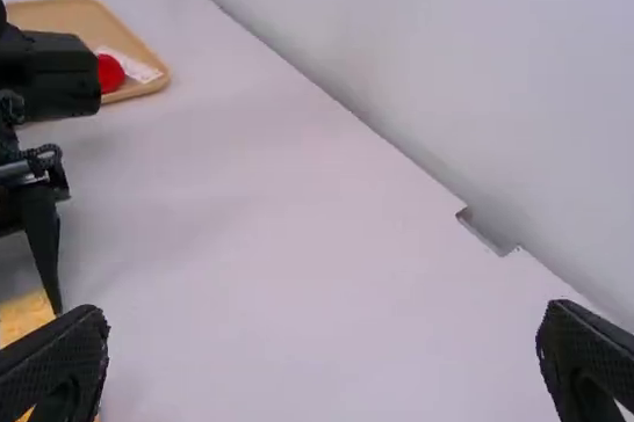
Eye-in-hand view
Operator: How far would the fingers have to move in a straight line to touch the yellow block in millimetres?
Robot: I estimate 291 millimetres.
